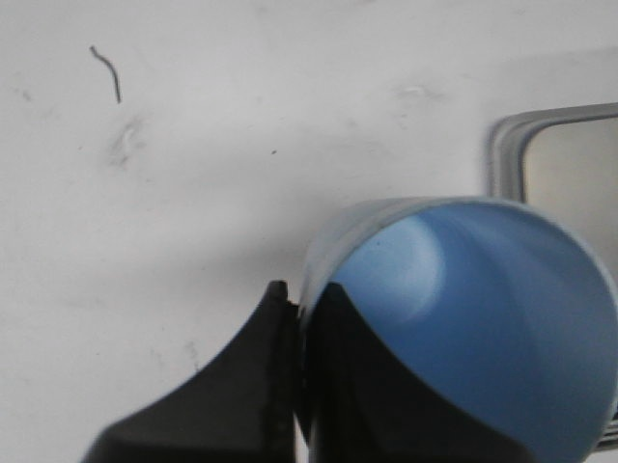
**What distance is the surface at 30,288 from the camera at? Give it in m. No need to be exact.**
0.27 m.

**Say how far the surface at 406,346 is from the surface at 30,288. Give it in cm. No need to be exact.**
22 cm.

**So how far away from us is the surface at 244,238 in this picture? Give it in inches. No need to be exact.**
11 in.

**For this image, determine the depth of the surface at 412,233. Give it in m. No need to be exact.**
0.20 m.

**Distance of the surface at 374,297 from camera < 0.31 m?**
Yes.

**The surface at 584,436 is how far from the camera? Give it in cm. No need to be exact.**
13 cm.

